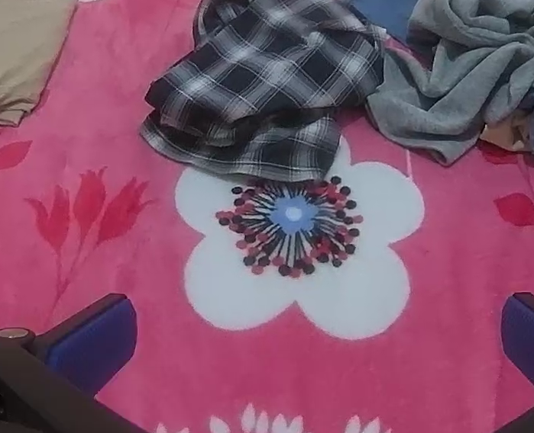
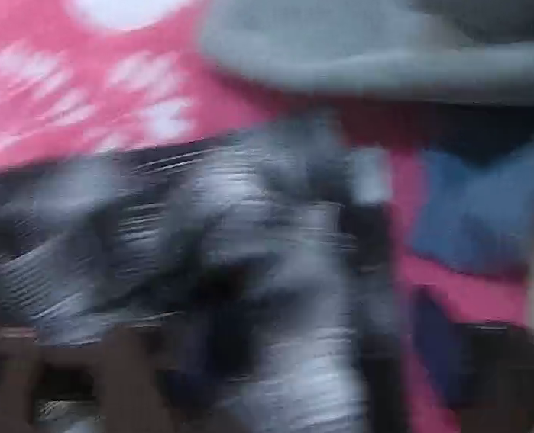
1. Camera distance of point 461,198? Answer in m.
Point 461,198 appears at a camera distance of 0.159 m.
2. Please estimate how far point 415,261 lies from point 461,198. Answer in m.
Going straight from point 415,261 to point 461,198 covers 0.023 m.
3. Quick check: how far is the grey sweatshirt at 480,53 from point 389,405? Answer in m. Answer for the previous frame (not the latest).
The segment joining the grey sweatshirt at 480,53 and point 389,405 has a length of 0.383 m.
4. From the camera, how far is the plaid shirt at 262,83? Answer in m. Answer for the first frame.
The estimated depth of the plaid shirt at 262,83 from the camera is 0.542 m.
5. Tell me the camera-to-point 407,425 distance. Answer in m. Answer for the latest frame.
Point 407,425 appears at a camera distance of 0.137 m.
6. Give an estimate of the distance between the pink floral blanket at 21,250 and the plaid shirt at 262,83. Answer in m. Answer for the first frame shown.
As the crow flies, the pink floral blanket at 21,250 to the plaid shirt at 262,83 is 0.280 m.
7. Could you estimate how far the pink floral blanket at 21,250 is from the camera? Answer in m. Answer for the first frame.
Relative to the camera, the pink floral blanket at 21,250 sits at a depth of 0.500 m.
